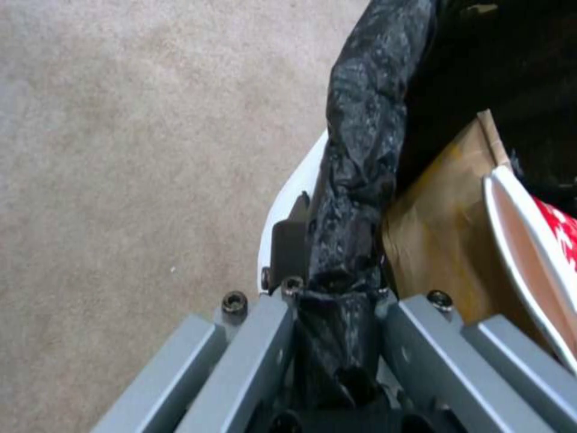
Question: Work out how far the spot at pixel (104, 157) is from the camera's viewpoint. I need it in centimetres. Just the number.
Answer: 49.6

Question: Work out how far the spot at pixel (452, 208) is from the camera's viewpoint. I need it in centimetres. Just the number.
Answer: 15.3

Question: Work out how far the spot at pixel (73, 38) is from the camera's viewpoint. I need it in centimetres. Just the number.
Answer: 56.3

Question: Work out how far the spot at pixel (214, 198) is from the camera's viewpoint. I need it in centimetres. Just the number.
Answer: 54.1

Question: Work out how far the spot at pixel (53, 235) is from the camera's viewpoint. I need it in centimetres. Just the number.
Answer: 42.3

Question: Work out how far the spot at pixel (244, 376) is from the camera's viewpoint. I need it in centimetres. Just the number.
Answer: 6.7

